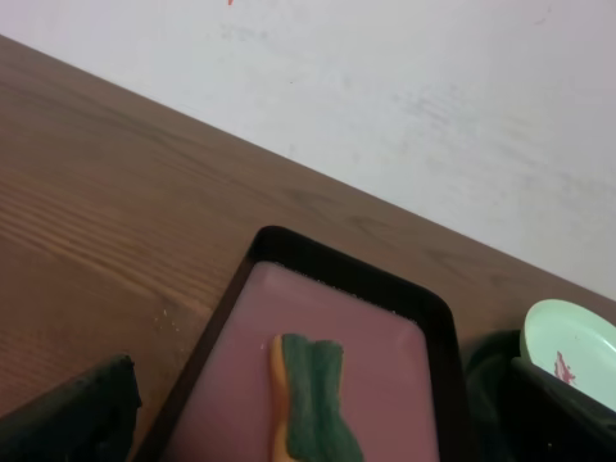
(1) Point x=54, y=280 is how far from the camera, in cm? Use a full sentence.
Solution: Measured from the camera, point x=54, y=280 is 29.0 centimeters away.
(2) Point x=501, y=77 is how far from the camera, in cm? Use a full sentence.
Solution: Measured from the camera, point x=501, y=77 is 52.3 centimeters away.
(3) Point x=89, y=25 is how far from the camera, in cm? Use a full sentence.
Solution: Measured from the camera, point x=89, y=25 is 55.8 centimeters away.
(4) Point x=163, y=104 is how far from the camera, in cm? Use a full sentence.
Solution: Measured from the camera, point x=163, y=104 is 59.4 centimeters away.
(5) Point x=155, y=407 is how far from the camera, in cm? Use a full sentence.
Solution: Measured from the camera, point x=155, y=407 is 24.6 centimeters away.
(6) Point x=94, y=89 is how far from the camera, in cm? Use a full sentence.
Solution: Measured from the camera, point x=94, y=89 is 54.9 centimeters away.
